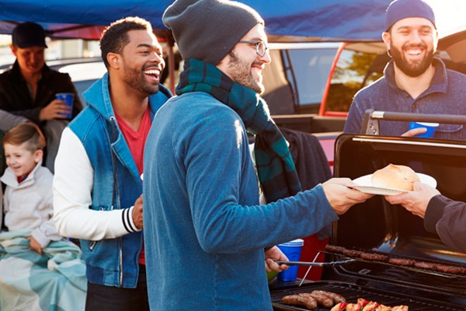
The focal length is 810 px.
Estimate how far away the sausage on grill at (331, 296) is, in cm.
318.9
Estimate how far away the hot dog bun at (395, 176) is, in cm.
269.9
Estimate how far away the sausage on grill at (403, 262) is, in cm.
316.4
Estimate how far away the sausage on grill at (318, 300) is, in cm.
314.8
